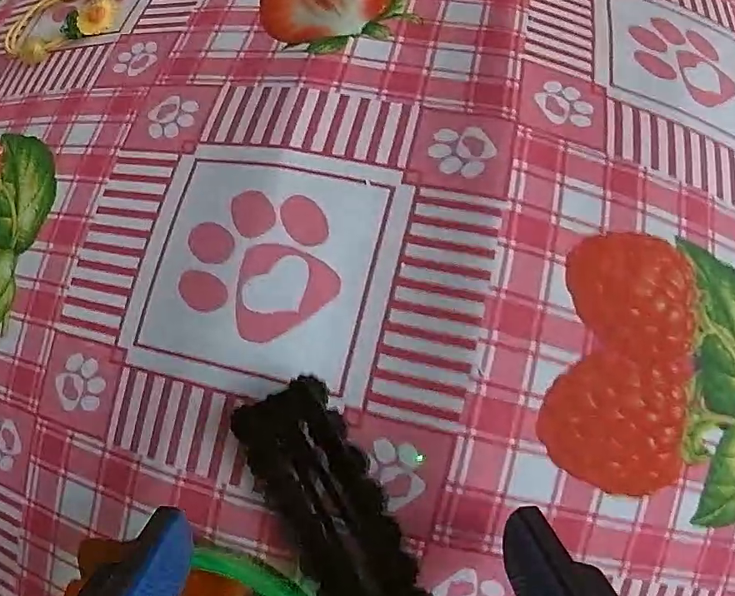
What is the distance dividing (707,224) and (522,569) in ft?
0.40

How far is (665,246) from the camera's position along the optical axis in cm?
13.6

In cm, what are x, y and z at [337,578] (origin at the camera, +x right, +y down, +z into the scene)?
(-0.7, 6.9, 11.3)

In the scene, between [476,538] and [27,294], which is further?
[27,294]

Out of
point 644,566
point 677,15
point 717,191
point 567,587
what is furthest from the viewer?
point 677,15

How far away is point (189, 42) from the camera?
0.559 feet

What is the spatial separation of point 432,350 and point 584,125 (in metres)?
0.09

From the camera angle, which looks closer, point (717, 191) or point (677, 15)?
point (717, 191)

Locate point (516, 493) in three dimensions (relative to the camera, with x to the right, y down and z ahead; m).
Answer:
(0.039, 0.049, 0.122)

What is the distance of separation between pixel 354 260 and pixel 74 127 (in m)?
0.12

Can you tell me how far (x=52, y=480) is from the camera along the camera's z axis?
0.430ft

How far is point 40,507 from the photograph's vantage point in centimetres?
12.9

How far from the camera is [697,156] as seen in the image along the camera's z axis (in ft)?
0.47

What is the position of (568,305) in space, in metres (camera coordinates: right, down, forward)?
(0.055, 0.001, 0.134)

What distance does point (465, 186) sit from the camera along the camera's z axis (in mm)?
144

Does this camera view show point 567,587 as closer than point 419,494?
Yes

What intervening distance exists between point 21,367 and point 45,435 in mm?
26

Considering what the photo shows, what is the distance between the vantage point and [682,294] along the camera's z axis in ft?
0.43

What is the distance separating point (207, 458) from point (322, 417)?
36mm

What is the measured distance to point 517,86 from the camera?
152mm

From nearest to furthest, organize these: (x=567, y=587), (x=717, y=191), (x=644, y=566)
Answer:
(x=567, y=587) < (x=644, y=566) < (x=717, y=191)

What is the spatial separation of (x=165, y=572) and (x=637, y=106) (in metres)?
0.19

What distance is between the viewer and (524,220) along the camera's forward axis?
0.460 ft
